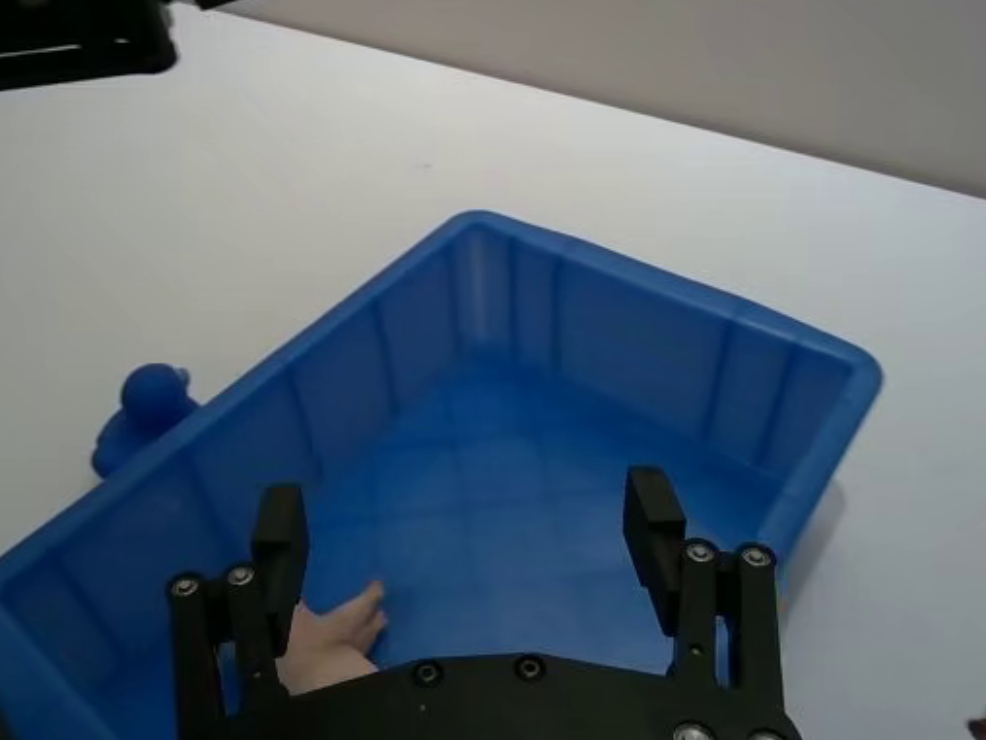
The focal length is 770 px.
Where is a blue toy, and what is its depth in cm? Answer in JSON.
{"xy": [150, 401], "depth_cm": 31.6}
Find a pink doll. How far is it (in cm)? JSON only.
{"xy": [336, 626], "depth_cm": 23.7}
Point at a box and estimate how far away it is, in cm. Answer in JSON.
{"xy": [658, 303], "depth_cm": 29.3}
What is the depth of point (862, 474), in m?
0.308
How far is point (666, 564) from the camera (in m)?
0.152
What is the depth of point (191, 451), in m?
0.255
